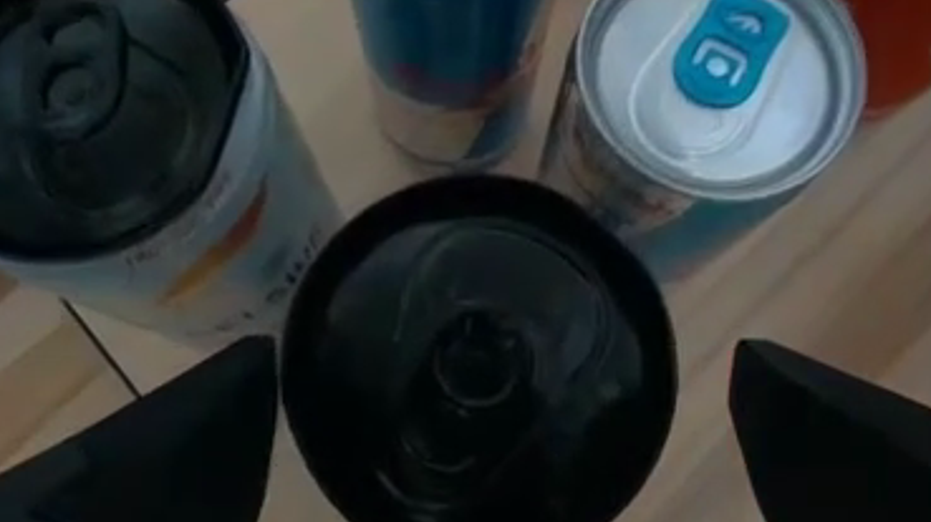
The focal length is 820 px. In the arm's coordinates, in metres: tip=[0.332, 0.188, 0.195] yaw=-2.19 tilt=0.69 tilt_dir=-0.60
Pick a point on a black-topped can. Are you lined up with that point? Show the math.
Black-topped can: at (478, 366)
Where the gripper would land if lowered straight down: (525, 384)
Offset right in the picture ≈ -0.007 m
Offset up in the picture ≈ 0.003 m
Picture right, in the arm's axes = (cos(yaw), sin(yaw)) = (cos(-2.19), sin(-2.19)) = (-0.580, -0.814)
Picture up, in the arm's axes = (-sin(yaw), cos(yaw)) = (0.814, -0.580)
Move = offset right * picture right + offset up * picture up = -0.007 * (-0.580, -0.814) + 0.003 * (0.814, -0.580) = (0.007, 0.004) m
New position = tip + move = (0.332, 0.188) + (0.007, 0.004) = (0.339, 0.192) m
Length of the move = sqrt(0.007^2 + 0.004^2) = 0.008 m
Lined up (within 0.02 m)? 0.008 < 0.02, so yes
